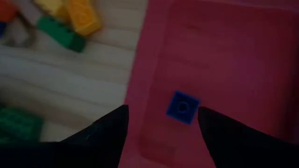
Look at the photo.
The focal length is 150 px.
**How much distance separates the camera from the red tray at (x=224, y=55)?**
Maybe 20.1cm.

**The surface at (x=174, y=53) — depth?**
The camera is 21.4cm from the surface at (x=174, y=53).

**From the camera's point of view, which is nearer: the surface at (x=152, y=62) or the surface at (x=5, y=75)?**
That's the surface at (x=152, y=62).

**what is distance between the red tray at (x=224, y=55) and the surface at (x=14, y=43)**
I'd say 34.6cm.

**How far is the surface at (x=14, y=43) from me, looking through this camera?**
It's 26.6cm away.

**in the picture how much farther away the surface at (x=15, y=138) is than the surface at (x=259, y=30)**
3.8cm, approximately.

